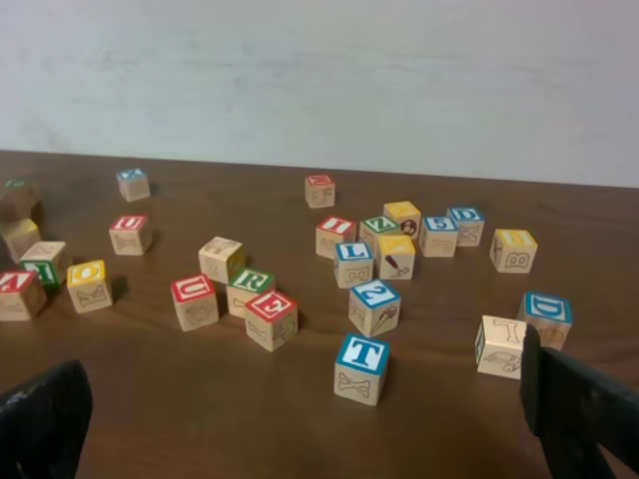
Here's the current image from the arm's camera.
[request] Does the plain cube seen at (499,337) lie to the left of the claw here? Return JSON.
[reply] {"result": false}
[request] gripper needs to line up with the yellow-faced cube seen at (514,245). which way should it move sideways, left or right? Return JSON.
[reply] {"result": "right"}
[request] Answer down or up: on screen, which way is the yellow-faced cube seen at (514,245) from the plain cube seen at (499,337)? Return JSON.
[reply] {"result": "up"}
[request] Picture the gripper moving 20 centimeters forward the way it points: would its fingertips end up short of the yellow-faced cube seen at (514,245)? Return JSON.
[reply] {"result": true}
